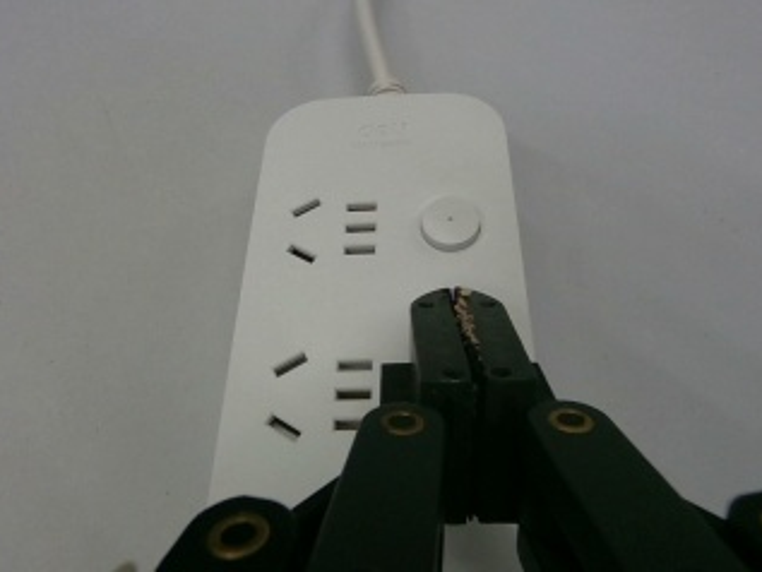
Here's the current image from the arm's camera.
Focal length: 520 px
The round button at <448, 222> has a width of 1.4 cm.
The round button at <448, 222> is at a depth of 12.3 cm.
